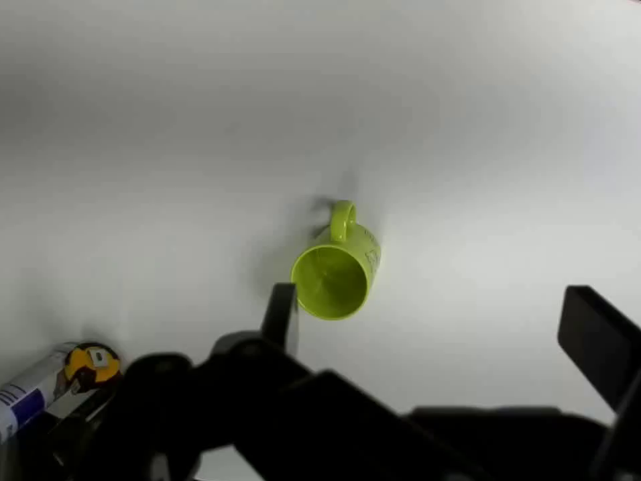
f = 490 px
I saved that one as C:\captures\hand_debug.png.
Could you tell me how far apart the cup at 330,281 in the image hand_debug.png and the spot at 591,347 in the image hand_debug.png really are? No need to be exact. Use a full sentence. The straight-line distance between the cup at 330,281 in the image hand_debug.png and the spot at 591,347 in the image hand_debug.png is 472 millimeters.
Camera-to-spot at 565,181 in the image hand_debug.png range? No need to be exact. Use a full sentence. Relative to the camera, the spot at 565,181 in the image hand_debug.png sits at a depth of 519 millimeters.
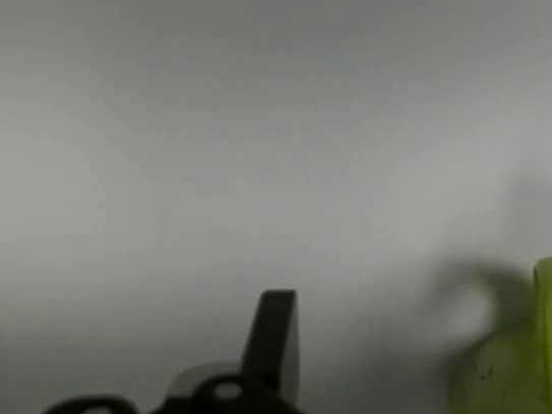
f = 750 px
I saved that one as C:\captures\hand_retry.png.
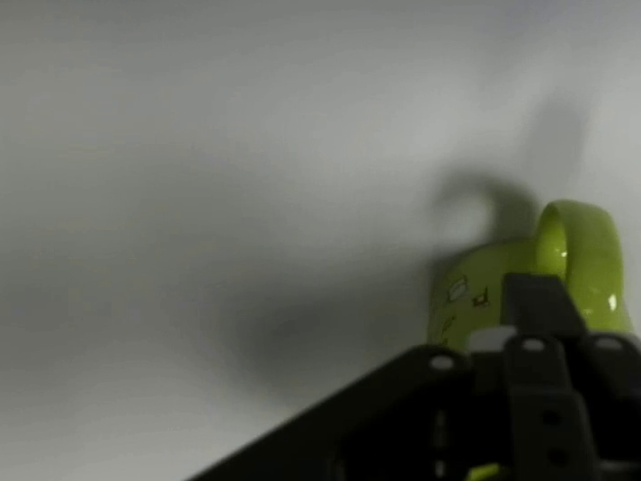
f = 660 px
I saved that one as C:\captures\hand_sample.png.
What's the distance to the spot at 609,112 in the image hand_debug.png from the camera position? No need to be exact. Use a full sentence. The spot at 609,112 in the image hand_debug.png lies at roughly 488 millimeters from the camera.
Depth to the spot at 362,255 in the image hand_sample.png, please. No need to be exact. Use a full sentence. The z-distance from the camera to the spot at 362,255 in the image hand_sample.png is 284 millimeters.
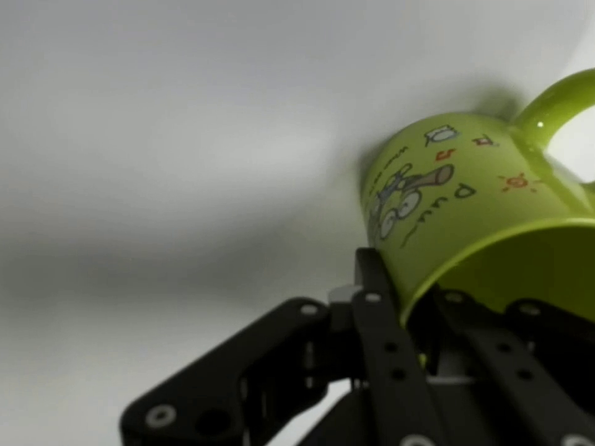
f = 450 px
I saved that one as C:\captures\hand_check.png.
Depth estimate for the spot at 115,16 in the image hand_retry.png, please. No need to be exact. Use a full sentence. The camera is separated from the spot at 115,16 in the image hand_retry.png by 320 millimeters.
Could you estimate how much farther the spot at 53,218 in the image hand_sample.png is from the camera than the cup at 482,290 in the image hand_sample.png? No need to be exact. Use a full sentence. Depth-wise, the spot at 53,218 in the image hand_sample.png exceeds the cup at 482,290 in the image hand_sample.png by 64 millimeters.
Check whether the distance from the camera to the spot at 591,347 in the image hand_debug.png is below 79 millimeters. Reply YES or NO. NO.
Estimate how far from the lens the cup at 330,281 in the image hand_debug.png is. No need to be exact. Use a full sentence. The camera depth at the cup at 330,281 in the image hand_debug.png is 605 millimeters.
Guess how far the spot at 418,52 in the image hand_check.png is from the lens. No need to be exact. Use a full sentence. The spot at 418,52 in the image hand_check.png appears at a camera distance of 189 millimeters.
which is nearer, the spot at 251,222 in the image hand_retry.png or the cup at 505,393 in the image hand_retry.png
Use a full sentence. From the camera's viewpoint, the closer of the spot at 251,222 in the image hand_retry.png and the cup at 505,393 in the image hand_retry.png is the cup at 505,393 in the image hand_retry.png.
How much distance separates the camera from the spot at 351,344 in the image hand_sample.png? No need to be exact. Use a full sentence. The spot at 351,344 in the image hand_sample.png appears at a camera distance of 310 millimeters.
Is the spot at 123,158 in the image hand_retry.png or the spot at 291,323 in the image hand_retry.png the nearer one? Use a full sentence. Of the spot at 123,158 in the image hand_retry.png and the spot at 291,323 in the image hand_retry.png, the lower depth value goes to the spot at 291,323 in the image hand_retry.png.
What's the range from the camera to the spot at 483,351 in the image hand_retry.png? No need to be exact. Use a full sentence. The picture puts the spot at 483,351 in the image hand_retry.png at a depth of 287 millimeters.
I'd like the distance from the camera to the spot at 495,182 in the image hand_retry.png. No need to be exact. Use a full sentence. The camera is separated from the spot at 495,182 in the image hand_retry.png by 288 millimeters.
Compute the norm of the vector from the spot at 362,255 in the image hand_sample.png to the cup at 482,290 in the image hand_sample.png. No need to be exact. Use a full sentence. The distance from the spot at 362,255 in the image hand_sample.png to the cup at 482,290 in the image hand_sample.png is 61 millimeters.
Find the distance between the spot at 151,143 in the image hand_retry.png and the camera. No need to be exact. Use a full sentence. The spot at 151,143 in the image hand_retry.png has a depth from the camera of 327 millimeters.
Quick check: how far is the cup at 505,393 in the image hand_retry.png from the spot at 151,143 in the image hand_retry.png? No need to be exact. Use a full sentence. Going straight from the cup at 505,393 in the image hand_retry.png to the spot at 151,143 in the image hand_retry.png covers 180 millimeters.
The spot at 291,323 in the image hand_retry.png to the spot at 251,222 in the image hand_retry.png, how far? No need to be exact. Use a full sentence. The segment joining the spot at 291,323 in the image hand_retry.png and the spot at 251,222 in the image hand_retry.png has a length of 179 millimeters.
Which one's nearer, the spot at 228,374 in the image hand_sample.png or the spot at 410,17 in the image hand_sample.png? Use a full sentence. Comparing the spot at 228,374 in the image hand_sample.png with the spot at 410,17 in the image hand_sample.png, the nearer to the camera is the spot at 410,17 in the image hand_sample.png.
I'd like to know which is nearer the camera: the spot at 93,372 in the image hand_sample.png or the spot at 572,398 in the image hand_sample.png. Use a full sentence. Between the spot at 93,372 in the image hand_sample.png and the spot at 572,398 in the image hand_sample.png, the lens is nearest to the spot at 572,398 in the image hand_sample.png.
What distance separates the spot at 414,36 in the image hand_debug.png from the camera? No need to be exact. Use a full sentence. The spot at 414,36 in the image hand_debug.png appears at a camera distance of 513 millimeters.
